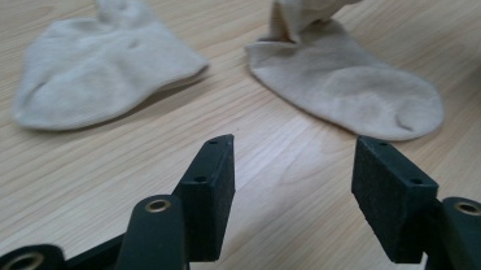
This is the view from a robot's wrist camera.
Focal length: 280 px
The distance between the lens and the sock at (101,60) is 0.15 meters.
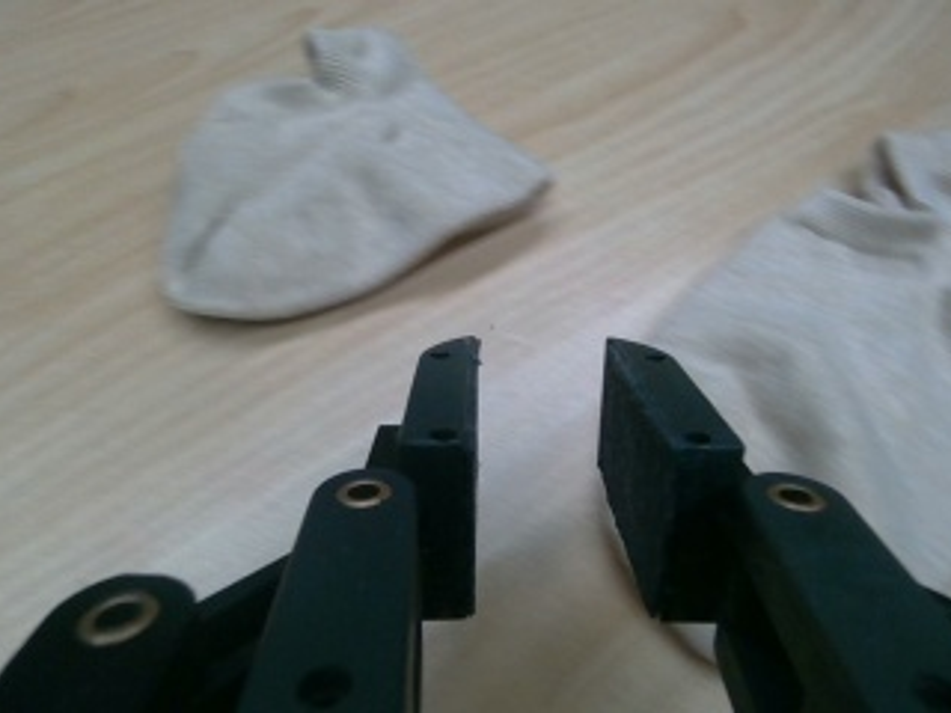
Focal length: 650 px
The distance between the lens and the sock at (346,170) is 0.17 meters.
